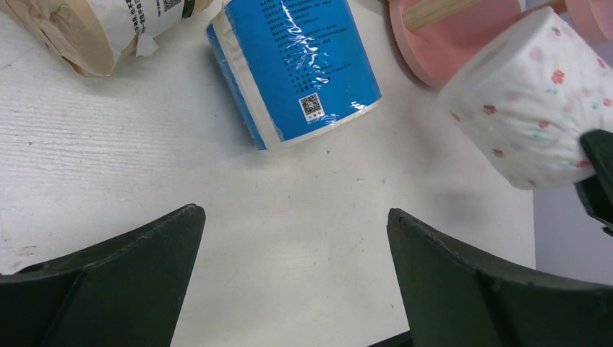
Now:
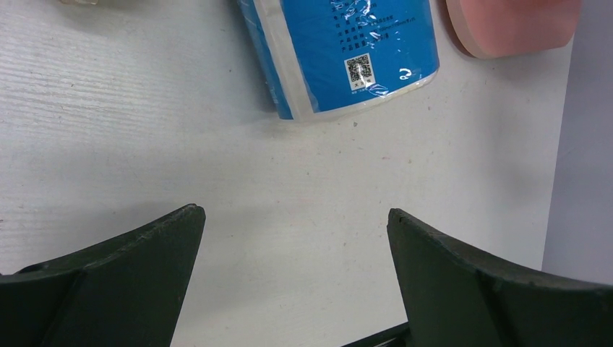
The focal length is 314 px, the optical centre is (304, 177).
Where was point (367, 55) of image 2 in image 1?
[315, 94]
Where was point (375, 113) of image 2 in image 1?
[345, 142]
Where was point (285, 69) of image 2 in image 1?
[255, 110]
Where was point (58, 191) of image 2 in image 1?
[78, 221]
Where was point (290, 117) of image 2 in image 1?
[264, 147]
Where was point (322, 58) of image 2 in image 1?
[282, 100]
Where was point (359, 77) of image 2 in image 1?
[311, 111]
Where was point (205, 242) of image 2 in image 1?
[201, 260]
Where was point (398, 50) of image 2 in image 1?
[340, 88]
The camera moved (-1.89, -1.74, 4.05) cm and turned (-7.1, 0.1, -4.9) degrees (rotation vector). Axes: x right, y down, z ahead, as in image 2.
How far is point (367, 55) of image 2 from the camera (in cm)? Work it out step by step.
Same point in image 1: (315, 94)
Lens distortion: small
With the camera's turn undone = (315, 94) rotated by (7.1, -0.1, 4.9) degrees = (324, 52)
Parallax in x = 324 - 367 = -43 px
Pixels from centre = 324 - 304 = 20 px
Depth = (focal length * move right - pixels from centre * move ahead) / parallax = (314 * (-1.89) - 20 * 4.05) / (-43) = (-593.46 - 81) / (-43) = -674.46 / (-43) = 15.7 cm
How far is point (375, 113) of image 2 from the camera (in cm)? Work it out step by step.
Same point in image 1: (345, 142)
Lens distortion: small
With the camera's turn undone = (345, 142) rotated by (7.1, -0.1, 4.9) degrees = (350, 106)
Parallax in x = 350 - 375 = -25 px
Pixels from centre = 350 - 304 = 46 px
Depth = (focal length * move right - pixels from centre * move ahead) / parallax = (314 * (-1.89) - 46 * 4.05) / (-25) = (-593.46 - 186.3) / (-25) = -779.76 / (-25) = 31.2 cm
